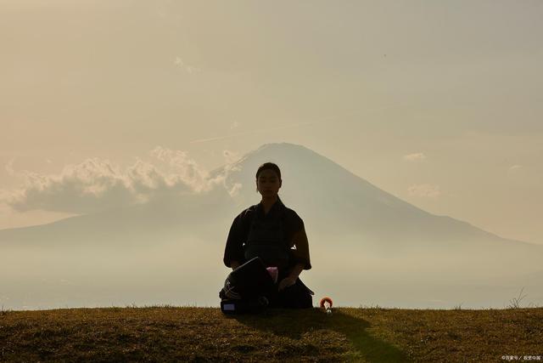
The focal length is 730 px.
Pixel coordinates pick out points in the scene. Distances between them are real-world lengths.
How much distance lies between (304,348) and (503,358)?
2660 mm

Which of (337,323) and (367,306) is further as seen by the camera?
(367,306)

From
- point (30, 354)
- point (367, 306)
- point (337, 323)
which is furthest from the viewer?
point (367, 306)

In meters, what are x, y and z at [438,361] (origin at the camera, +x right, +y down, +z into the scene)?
(2.20, 2.37, 9.58)

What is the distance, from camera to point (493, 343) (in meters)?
10.4

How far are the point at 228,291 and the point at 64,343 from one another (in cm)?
291

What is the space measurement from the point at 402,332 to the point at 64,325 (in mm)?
5092

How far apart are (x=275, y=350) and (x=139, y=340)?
1.95m

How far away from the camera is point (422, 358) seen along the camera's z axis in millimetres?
9719

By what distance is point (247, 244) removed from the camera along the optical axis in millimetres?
12688

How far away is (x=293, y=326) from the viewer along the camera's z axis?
36.8 ft

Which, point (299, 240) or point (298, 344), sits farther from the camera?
point (299, 240)

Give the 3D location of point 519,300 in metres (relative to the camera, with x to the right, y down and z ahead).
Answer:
(4.72, 2.26, 13.80)

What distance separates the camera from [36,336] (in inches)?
411

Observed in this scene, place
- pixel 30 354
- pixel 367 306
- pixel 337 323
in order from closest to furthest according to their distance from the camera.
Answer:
pixel 30 354, pixel 337 323, pixel 367 306

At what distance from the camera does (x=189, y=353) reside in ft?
32.5

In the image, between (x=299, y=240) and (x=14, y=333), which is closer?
(x=14, y=333)

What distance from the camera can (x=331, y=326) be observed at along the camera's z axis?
11305mm

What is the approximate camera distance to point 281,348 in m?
10.1

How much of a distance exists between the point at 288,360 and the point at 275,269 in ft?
8.18

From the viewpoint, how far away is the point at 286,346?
33.3ft

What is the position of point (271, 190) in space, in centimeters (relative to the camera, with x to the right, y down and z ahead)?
(1, 16, 1250)

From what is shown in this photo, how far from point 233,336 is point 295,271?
218cm
